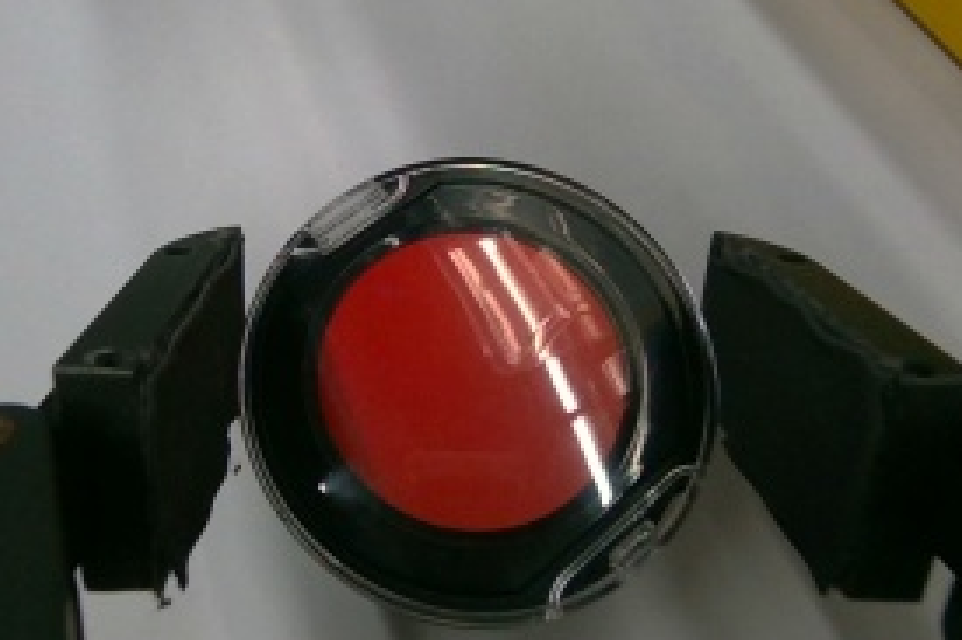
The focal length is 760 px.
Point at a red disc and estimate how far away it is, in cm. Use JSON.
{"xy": [474, 382], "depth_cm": 8.2}
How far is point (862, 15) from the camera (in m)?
0.17
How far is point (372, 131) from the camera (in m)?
0.16
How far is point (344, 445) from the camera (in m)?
0.08
